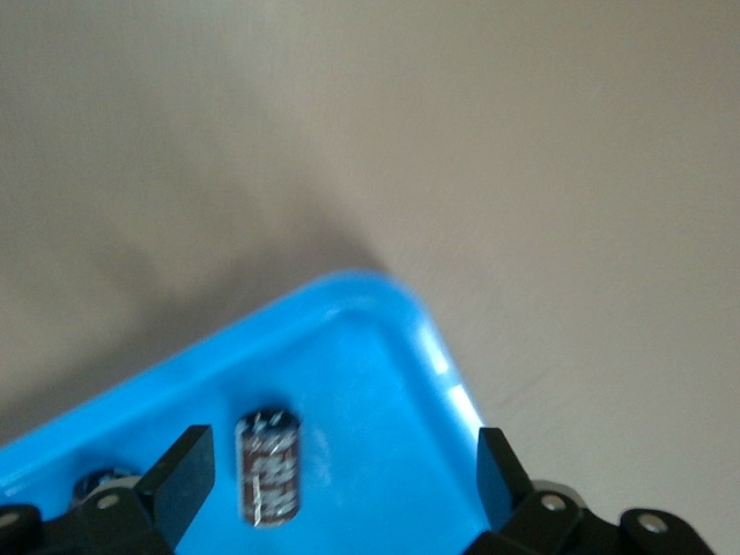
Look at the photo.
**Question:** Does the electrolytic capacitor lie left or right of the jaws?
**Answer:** Left

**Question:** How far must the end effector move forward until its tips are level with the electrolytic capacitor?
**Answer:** ~28 millimetres

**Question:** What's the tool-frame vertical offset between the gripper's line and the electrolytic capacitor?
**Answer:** Down: 27 millimetres

